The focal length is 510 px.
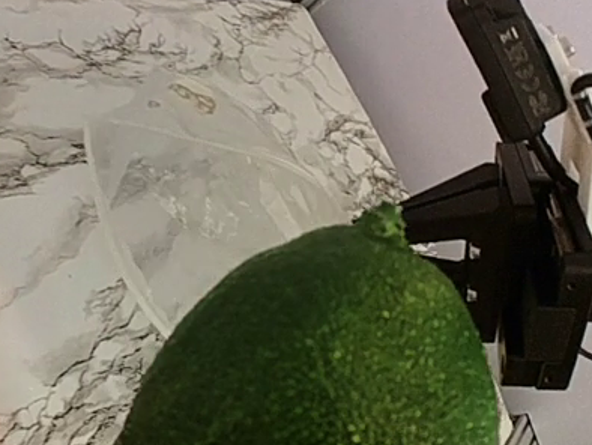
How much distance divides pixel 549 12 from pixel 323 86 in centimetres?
31.3

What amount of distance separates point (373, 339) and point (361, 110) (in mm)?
664

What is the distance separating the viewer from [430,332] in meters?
0.07

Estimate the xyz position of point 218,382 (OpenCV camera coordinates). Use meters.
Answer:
(-0.010, 0.020, 0.061)

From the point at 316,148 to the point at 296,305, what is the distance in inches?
21.07

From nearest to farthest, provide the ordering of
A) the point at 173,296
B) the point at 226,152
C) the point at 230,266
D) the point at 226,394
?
the point at 226,394 < the point at 173,296 < the point at 230,266 < the point at 226,152

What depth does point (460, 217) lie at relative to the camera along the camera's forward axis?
18.5cm

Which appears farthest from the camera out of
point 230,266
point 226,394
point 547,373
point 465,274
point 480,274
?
point 230,266

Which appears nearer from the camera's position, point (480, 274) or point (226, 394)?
point (226, 394)

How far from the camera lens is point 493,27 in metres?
0.15

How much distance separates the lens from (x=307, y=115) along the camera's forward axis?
1.990 ft

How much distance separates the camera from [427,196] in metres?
0.21

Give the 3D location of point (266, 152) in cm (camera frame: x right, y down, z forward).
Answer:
(-3.0, -7.3, 52.6)

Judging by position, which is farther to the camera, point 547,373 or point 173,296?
point 173,296

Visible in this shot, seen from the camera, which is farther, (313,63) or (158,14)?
(313,63)

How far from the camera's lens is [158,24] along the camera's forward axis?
0.50m

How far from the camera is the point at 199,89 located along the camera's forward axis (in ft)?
1.65

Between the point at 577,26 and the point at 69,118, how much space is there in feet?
1.89

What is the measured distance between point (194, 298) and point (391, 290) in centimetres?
35.0

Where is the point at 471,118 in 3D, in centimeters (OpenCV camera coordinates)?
(23.6, -14.3, 65.2)

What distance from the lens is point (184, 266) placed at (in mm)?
405

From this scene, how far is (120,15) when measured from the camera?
473 mm
